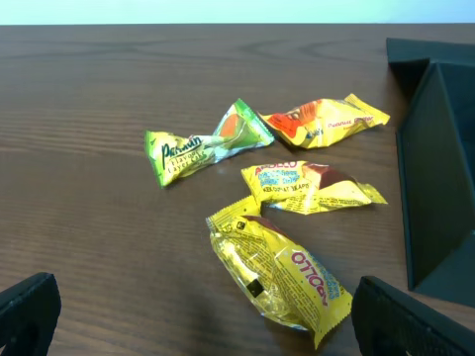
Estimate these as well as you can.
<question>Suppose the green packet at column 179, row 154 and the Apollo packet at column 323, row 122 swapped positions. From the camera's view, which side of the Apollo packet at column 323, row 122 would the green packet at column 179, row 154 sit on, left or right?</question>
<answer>right</answer>
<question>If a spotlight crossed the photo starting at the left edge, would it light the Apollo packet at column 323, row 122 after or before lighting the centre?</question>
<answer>after</answer>
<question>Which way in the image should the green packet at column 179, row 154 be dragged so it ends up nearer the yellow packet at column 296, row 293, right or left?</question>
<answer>right</answer>
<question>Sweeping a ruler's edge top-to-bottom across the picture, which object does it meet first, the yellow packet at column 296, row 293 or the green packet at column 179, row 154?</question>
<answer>the green packet</answer>
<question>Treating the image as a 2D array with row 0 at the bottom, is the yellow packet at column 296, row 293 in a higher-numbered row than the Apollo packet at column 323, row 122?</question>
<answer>no</answer>
